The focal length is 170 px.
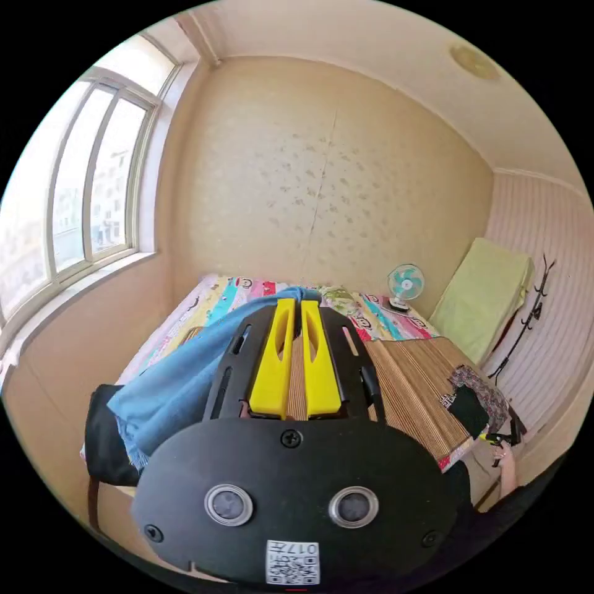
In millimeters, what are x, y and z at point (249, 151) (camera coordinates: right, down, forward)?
(-409, -1273, 1115)

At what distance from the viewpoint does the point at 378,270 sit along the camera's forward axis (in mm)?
1715

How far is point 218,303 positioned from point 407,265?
1.65 meters

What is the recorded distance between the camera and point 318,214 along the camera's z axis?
143.3 centimetres

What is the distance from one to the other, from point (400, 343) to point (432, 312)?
151.2 centimetres

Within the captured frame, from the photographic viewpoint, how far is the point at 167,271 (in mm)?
1375

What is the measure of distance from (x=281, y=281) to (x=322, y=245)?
20.32 inches

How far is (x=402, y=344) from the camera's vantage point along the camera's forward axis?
3.631ft

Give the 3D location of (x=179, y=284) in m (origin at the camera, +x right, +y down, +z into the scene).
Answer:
(-1.230, -0.196, 1.578)

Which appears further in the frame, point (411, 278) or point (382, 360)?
point (411, 278)

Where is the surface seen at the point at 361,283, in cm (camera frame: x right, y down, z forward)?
(66.1, -20.4, 176.5)

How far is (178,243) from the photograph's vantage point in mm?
1395

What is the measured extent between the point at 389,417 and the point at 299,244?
4.728 feet

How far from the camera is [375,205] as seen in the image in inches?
55.56

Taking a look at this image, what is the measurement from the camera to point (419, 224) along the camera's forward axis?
1497 millimetres

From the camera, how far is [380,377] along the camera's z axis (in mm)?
819

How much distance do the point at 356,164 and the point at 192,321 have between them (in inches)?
70.53

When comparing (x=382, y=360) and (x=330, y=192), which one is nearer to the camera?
(x=382, y=360)

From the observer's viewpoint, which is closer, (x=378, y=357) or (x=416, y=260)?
(x=378, y=357)

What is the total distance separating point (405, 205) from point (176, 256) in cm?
232.0

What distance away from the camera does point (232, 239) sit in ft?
4.81
